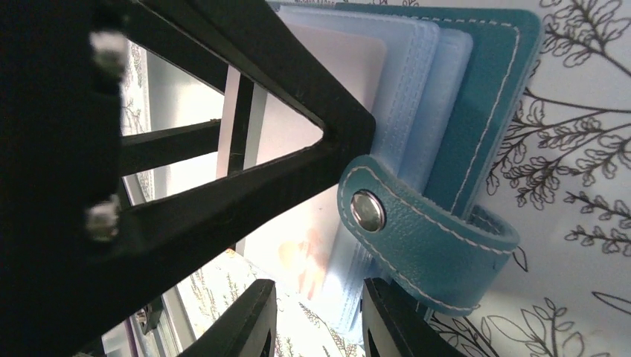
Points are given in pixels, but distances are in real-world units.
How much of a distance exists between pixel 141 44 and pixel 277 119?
4.5 cm

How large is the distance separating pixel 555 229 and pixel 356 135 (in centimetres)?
4.8

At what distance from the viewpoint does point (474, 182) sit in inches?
2.87

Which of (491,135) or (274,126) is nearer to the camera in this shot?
(491,135)

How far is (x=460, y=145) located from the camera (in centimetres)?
7.3

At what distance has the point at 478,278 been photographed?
0.064 metres

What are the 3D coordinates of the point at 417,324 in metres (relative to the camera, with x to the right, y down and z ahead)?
(0.020, 0.028, 0.063)

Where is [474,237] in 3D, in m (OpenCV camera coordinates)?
(0.031, 0.011, 0.062)

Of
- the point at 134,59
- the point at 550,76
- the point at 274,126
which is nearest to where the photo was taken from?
the point at 550,76

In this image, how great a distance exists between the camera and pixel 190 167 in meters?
0.215

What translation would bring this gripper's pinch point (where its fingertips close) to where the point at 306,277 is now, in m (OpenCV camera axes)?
(-0.005, -0.002, 0.012)

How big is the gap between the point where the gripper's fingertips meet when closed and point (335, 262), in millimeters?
10

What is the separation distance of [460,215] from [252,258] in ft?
0.268

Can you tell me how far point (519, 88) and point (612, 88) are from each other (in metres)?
0.015

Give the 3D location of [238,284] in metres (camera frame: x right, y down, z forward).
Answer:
(-0.044, 0.058, 0.179)

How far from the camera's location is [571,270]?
0.065 meters

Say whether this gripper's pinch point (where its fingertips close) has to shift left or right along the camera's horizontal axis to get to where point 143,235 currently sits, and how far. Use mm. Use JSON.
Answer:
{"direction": "left", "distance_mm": 30}

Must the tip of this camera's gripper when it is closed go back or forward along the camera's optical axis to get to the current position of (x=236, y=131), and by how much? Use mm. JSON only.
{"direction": "forward", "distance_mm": 18}

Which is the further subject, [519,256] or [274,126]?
[274,126]

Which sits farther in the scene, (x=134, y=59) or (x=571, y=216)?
(x=134, y=59)

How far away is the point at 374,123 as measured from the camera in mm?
83

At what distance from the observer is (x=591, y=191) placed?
6.1 cm

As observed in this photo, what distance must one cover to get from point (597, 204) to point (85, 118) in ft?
0.281

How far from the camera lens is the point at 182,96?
8.18 inches

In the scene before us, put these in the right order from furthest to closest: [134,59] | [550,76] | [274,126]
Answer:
[134,59] → [274,126] → [550,76]

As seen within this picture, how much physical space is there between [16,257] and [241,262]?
14.2 cm

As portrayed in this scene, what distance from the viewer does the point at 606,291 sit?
2.40 inches
